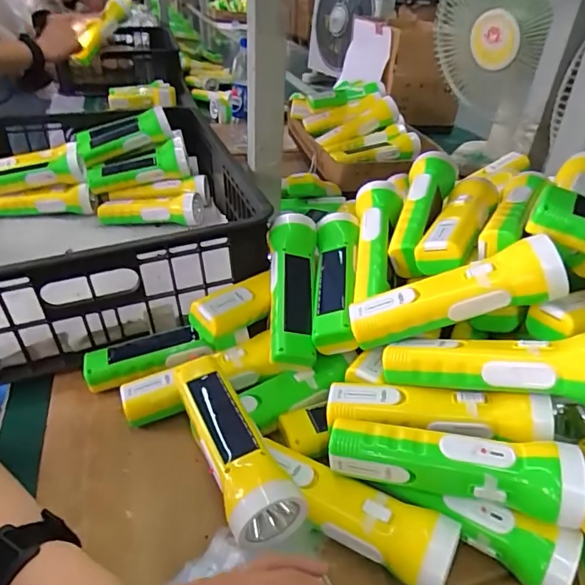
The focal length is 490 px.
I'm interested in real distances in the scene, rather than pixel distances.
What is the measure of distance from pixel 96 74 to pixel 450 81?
44.69 inches

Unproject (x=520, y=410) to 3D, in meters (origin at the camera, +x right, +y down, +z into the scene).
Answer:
(0.171, 0.088, 0.366)

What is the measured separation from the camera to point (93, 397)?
488 millimetres

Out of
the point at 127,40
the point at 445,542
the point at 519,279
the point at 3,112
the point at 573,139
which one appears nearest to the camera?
the point at 445,542

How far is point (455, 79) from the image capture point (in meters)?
1.172

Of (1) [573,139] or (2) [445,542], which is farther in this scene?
(1) [573,139]

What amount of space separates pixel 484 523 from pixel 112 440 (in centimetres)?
31.9

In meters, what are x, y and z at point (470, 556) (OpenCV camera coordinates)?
(0.133, 0.197, 0.364)

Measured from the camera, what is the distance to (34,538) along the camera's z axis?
32.0 centimetres

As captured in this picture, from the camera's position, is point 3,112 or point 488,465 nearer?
point 488,465

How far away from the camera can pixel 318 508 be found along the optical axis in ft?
1.167

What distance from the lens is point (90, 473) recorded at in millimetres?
421

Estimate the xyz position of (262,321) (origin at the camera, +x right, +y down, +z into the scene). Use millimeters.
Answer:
(-31, 30, 513)

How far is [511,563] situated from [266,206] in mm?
387

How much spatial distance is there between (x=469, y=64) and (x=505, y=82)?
0.328ft

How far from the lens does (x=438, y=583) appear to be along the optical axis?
319 millimetres

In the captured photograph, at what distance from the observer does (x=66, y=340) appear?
516 millimetres

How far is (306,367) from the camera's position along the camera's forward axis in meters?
0.462

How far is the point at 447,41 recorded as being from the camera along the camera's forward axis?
3.553ft

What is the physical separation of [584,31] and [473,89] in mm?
571

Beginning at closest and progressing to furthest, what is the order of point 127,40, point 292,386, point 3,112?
point 292,386 < point 3,112 < point 127,40

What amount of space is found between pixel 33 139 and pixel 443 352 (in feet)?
2.900
